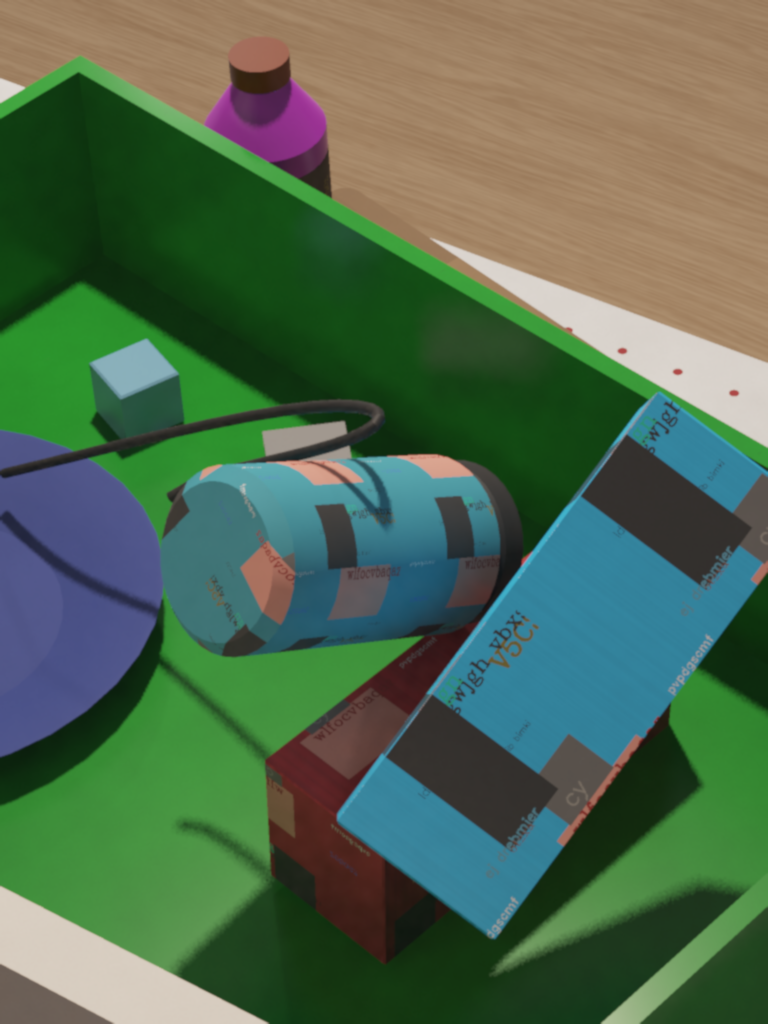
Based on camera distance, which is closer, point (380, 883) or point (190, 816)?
point (380, 883)

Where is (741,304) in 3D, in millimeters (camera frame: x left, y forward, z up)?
(-319, 2750, 185)

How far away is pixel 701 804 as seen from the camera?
1327 millimetres

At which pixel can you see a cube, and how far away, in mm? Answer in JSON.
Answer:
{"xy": [137, 390], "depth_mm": 1492}

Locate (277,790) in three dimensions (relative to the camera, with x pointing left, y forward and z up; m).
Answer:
(0.043, 1.257, -0.113)

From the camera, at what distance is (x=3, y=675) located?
1.40 m

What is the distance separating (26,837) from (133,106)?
39.0cm

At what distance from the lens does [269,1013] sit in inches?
49.49

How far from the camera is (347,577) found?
1.20 meters

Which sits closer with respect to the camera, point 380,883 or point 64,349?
point 380,883

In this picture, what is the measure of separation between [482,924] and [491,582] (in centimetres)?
16.8

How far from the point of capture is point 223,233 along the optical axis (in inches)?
59.96

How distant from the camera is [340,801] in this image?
123.6cm

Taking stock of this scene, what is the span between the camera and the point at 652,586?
3.799 ft

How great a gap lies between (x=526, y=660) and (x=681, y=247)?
1697mm

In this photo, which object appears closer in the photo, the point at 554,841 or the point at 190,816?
the point at 554,841

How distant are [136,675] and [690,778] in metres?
0.26

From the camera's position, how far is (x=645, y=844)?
1313 mm
